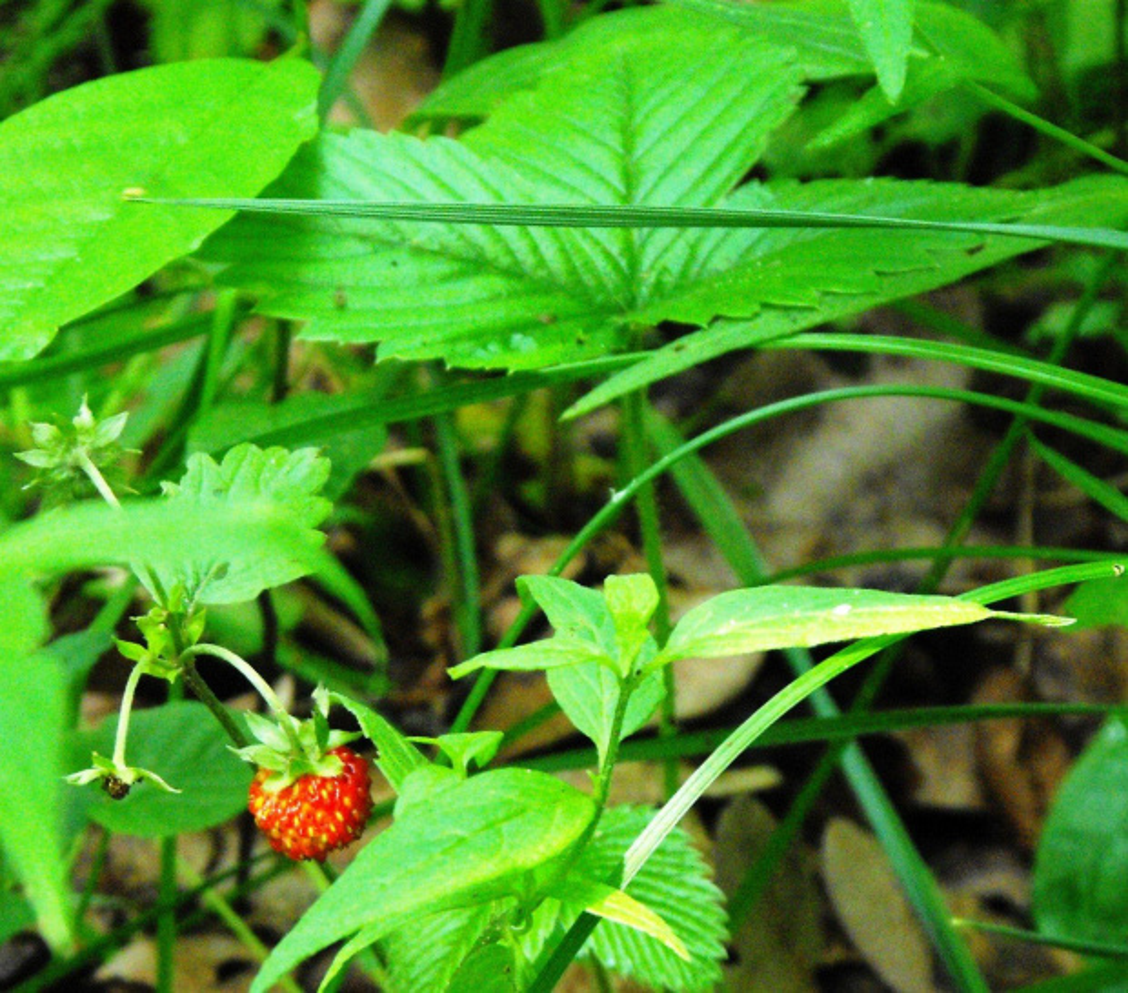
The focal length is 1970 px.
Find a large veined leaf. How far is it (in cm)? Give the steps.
Pixel: (528, 164)
Edge pixels: (271, 311), (795, 99)
Size in pixels = sqrt((795 - 271)^2 + (311 - 99)^2) = 565 px
Physical size ≈ 6.5 cm
Depth = focal length * physical size / size in pixels = 1970 * 6.5 / 565 = 22.7 cm
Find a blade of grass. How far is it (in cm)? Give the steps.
Pixel: (819, 732)
Edge pixels: (524, 759), (1114, 704)
Size in pixels = sqrt((1114 - 524)^2 + (759 - 704)^2) = 593 px
Physical size ≈ 6.1 cm
Depth = focal length * physical size / size in pixels = 1970 * 6.1 / 593 = 20.3 cm
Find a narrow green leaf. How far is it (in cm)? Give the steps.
Pixel: (808, 619)
Edge pixels: (674, 630), (990, 611)
Size in pixels = sqrt((990 - 674)^2 + (630 - 611)^2) = 317 px
Physical size ≈ 2.5 cm
Depth = focal length * physical size / size in pixels = 1970 * 2.5 / 317 = 15.5 cm
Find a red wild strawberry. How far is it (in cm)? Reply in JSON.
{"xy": [313, 808], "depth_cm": 16.9}
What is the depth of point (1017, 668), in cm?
32.0
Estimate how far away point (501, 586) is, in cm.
32.8
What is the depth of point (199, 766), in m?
0.231
